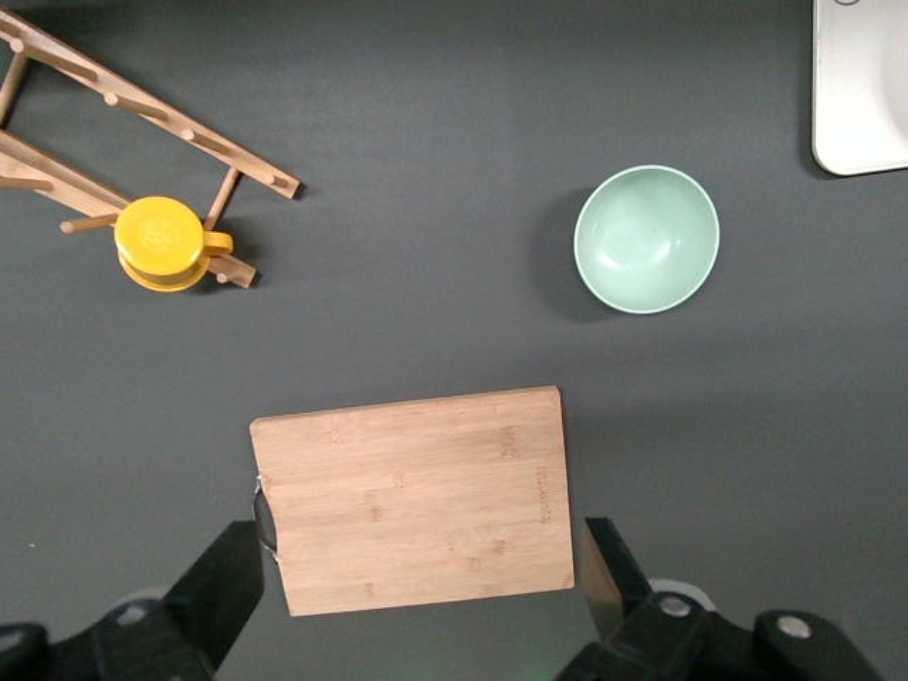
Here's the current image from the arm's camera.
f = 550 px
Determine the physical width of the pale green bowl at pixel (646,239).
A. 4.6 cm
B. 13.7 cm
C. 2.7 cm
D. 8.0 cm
B. 13.7 cm
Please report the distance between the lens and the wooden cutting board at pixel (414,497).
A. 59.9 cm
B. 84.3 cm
A. 59.9 cm
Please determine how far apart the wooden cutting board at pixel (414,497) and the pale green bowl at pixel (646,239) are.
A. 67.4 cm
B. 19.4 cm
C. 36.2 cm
C. 36.2 cm
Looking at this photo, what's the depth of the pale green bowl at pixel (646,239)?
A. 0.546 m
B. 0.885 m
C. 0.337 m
A. 0.546 m
